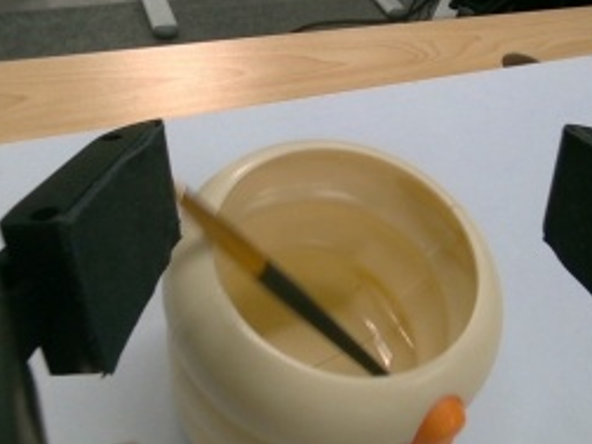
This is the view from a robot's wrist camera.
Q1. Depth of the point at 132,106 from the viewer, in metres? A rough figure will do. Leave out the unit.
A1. 0.34

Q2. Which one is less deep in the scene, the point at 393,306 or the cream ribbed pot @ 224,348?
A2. cream ribbed pot @ 224,348

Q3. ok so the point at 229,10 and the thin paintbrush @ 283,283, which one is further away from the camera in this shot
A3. point at 229,10

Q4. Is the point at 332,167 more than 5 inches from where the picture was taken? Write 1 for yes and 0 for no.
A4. 1

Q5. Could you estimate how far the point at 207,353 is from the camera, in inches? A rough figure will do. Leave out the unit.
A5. 5

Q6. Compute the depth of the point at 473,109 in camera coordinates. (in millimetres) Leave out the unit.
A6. 360

